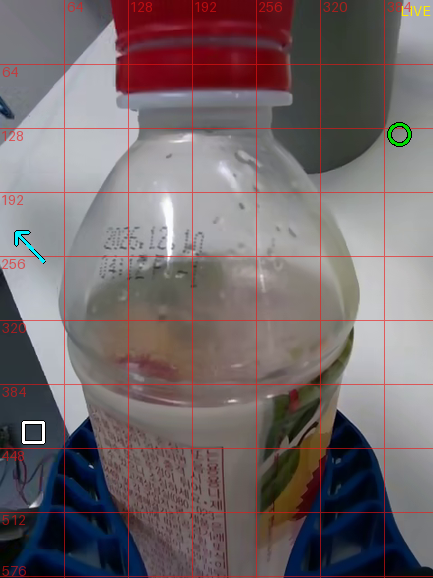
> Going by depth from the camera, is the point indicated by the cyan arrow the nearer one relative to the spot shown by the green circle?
no
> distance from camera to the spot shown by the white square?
170.3 centimeters
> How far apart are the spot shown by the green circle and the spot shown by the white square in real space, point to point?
190.2 centimeters
